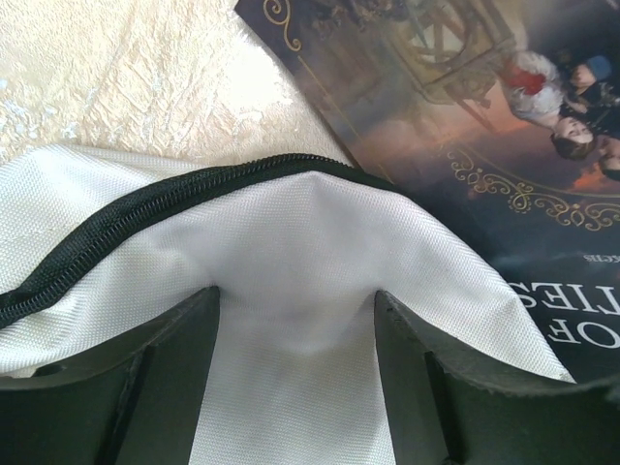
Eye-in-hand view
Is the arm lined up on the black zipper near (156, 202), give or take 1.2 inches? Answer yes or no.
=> no
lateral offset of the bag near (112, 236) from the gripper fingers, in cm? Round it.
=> 6 centimetres left, roughly.
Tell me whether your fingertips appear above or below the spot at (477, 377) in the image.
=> In the image, the fingertips are above the spot at (477, 377).
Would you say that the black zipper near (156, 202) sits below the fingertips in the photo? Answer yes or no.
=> No.
